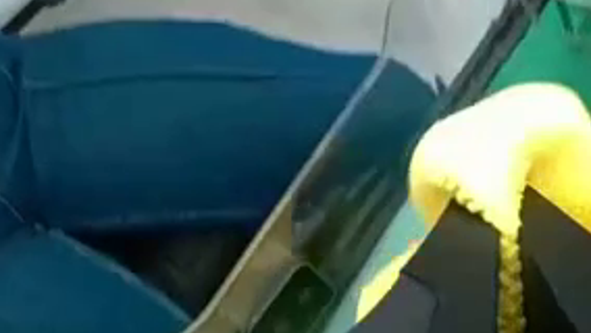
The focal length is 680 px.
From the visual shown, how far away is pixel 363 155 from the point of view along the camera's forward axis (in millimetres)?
329

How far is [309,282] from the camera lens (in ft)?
1.057

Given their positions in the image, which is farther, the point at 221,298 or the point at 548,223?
the point at 221,298

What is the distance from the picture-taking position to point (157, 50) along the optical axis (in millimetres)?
620

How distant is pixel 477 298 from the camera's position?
0.068m

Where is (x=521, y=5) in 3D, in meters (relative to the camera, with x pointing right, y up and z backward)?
(0.137, 0.098, -0.389)

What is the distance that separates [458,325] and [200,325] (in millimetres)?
233

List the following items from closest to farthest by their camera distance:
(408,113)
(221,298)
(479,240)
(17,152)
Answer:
(479,240), (221,298), (408,113), (17,152)

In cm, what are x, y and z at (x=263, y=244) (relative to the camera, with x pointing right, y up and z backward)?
(-1.2, -3.3, -29.7)

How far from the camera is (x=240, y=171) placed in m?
0.590

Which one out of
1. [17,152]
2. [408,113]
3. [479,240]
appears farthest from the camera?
[17,152]

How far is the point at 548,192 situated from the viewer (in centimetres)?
10.8

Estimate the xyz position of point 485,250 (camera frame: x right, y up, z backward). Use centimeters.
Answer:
(2.3, -1.0, -7.9)

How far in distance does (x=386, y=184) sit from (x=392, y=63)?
0.234ft

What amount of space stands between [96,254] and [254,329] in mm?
339

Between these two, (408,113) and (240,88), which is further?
(240,88)

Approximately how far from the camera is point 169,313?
599mm

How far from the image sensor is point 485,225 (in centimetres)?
8.6

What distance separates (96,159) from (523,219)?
542 millimetres

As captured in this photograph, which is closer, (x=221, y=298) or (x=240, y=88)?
(x=221, y=298)

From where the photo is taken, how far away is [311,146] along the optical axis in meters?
0.580

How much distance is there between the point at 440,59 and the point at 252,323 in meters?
0.161
